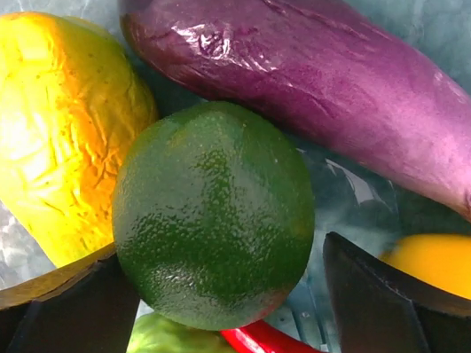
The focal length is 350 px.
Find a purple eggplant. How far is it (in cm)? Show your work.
Location: (337, 100)
Edges: (308, 137), (365, 18)
Size in pixels = √((365 − 308)² + (137 − 18)²) = 132 px
Physical size ≈ 3.6 cm
Distance from the camera = focal length × physical size / size in pixels = 350 × 3.6 / 132 = 9.5 cm
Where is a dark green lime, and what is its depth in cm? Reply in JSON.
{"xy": [213, 216], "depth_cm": 8.9}
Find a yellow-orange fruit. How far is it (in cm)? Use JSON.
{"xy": [44, 136], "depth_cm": 10.6}
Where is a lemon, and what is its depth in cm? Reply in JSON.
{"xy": [462, 269], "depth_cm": 11.2}
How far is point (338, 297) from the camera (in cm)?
12.2
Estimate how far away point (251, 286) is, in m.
0.096
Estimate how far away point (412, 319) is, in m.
0.067
